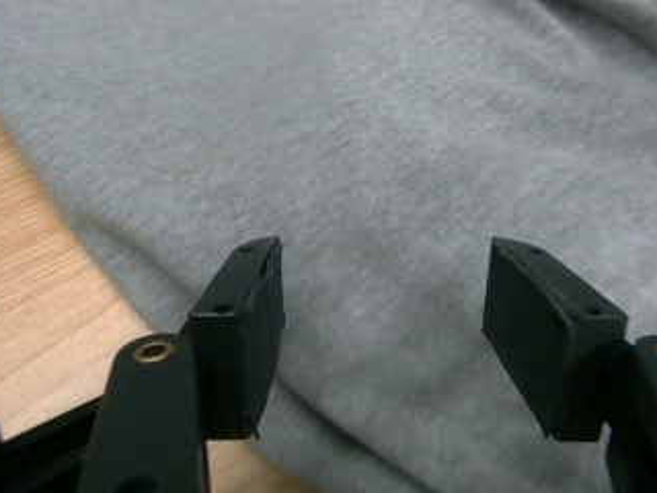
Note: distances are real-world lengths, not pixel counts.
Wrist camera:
Q: Tell me the distance between the spot at (21, 300) and the spot at (136, 202). Round it. Answer in a sentence.
A: The spot at (21, 300) and the spot at (136, 202) are 5 centimeters apart.
Q: Tell me the distance between the spot at (337, 426) and the spot at (471, 54). Round it. Answer in a sentence.
A: The spot at (337, 426) and the spot at (471, 54) are 15 centimeters apart.
Q: Tell me the distance between the spot at (495, 372) and the spot at (1, 163). Round it. Answer in a sentence.
A: The spot at (495, 372) and the spot at (1, 163) are 17 centimeters apart.
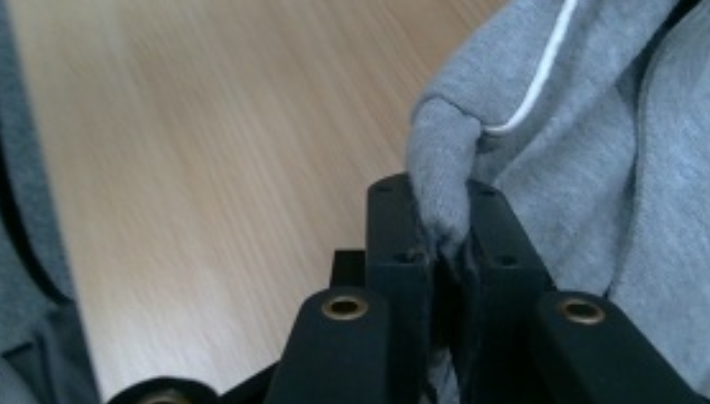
Q: Tell me the distance between the spot at (335, 361) and the spot at (128, 136). Round it. Answer in a sentence.
A: The spot at (335, 361) and the spot at (128, 136) are 15 centimeters apart.
Q: Tell me the distance between the spot at (501, 108) and the spot at (83, 111). Round it. Answer in a sentence.
A: The spot at (501, 108) and the spot at (83, 111) are 14 centimeters apart.
Q: Tell me the distance between the spot at (19, 377) and the spot at (195, 72). Round it. Answer in a sentence.
A: The spot at (19, 377) and the spot at (195, 72) are 14 centimeters apart.
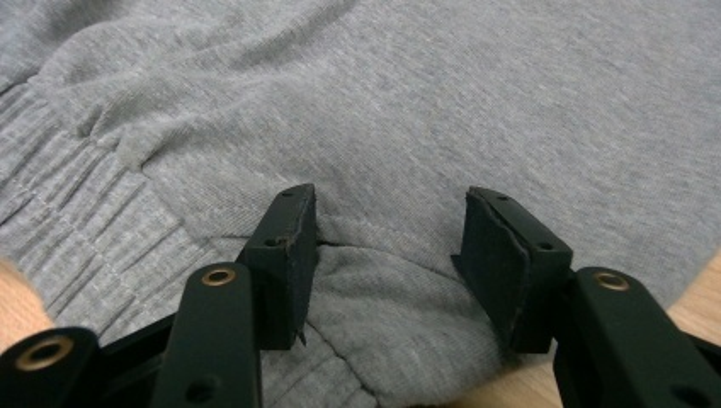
Q: Tell me the distance between the spot at (352, 267) and the spot at (283, 228). Round it. Answer in a sentence.
A: The spot at (352, 267) and the spot at (283, 228) are 4 centimeters apart.
Q: Tell me the distance between the spot at (356, 308) and the spot at (594, 240). Round it. Answer in a sentence.
A: The spot at (356, 308) and the spot at (594, 240) are 8 centimeters apart.
Q: Tell me the distance between the spot at (492, 34) and the spot at (266, 67). Round it. Answer in a sentence.
A: The spot at (492, 34) and the spot at (266, 67) are 10 centimeters apart.
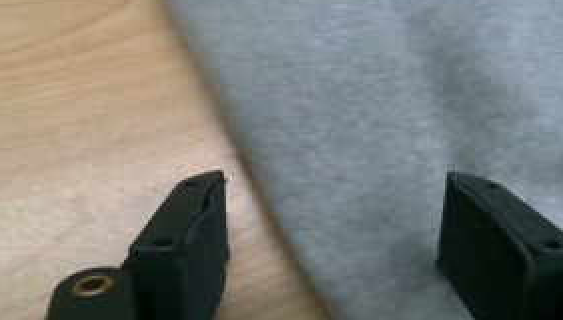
Q: Tell me the distance between the spot at (486, 13) and the spot at (80, 1). Round it. Answer in a sentence.
A: The spot at (486, 13) and the spot at (80, 1) are 13 centimeters apart.
Q: Tell me the distance between the spot at (542, 63) and the spot at (42, 221). Round it. Answer in a sentence.
A: The spot at (542, 63) and the spot at (42, 221) are 15 centimeters apart.
Q: Tell me the distance between the spot at (490, 267) and the spot at (96, 115). Round it. Answer in a sentence.
A: The spot at (490, 267) and the spot at (96, 115) are 10 centimeters apart.
